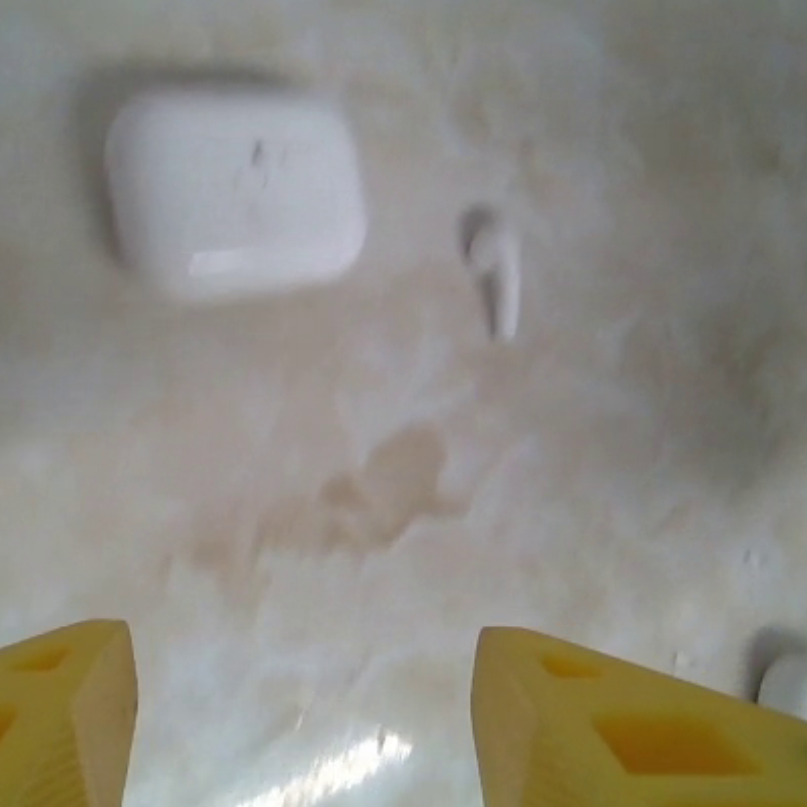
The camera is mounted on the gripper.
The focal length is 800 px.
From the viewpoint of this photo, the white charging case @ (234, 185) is 16.7 centimeters away.
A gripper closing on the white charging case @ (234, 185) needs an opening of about 5.6 centimeters.
